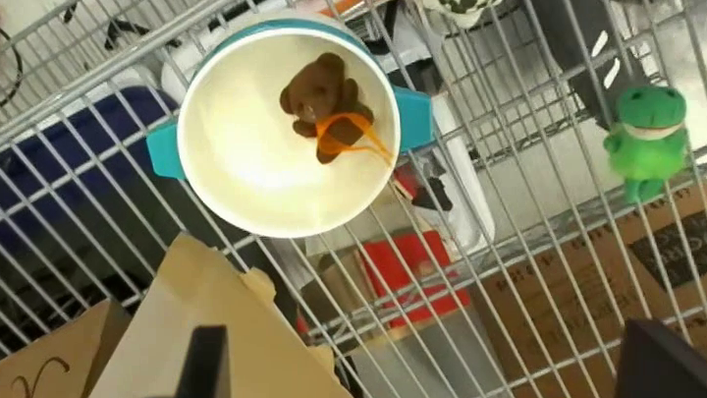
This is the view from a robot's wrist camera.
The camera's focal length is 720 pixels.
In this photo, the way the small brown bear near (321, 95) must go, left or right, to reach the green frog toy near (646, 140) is right.
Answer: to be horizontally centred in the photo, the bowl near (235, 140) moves right.
